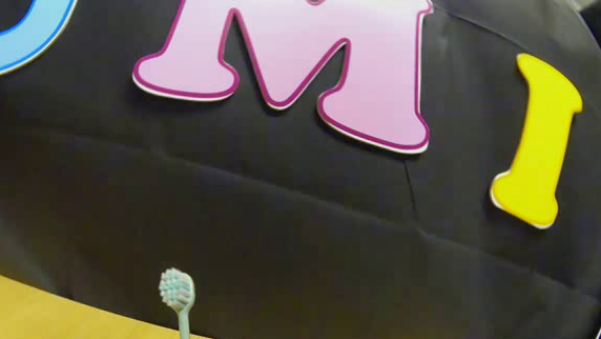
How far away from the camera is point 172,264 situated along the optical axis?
0.370 meters

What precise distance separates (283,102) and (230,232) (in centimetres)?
17.8

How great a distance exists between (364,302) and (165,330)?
0.268m

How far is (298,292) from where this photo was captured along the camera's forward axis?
386 mm

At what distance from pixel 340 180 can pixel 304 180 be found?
0.043 metres

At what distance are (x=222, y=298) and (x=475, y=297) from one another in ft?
1.238

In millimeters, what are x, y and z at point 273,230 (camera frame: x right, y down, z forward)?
(-30, 78, 379)

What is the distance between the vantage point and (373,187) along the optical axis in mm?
395

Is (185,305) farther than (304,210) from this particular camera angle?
No

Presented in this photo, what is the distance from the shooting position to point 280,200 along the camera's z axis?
37.9 cm

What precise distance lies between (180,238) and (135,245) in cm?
6.0

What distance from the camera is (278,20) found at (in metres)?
0.374

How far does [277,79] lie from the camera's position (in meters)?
0.372

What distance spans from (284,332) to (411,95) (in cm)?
37.6

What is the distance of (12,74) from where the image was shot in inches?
12.15

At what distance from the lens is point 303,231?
38.3 centimetres

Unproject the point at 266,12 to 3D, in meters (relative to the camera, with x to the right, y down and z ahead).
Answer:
(-0.024, -0.219, 0.372)

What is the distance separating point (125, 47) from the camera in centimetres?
34.1

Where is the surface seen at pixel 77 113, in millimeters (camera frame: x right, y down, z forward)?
(-256, -90, 335)

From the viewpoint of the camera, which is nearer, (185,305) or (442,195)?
(185,305)

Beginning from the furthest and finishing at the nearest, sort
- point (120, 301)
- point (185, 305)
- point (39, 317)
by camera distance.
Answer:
1. point (120, 301)
2. point (39, 317)
3. point (185, 305)

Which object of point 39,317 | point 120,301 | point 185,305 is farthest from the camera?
point 120,301
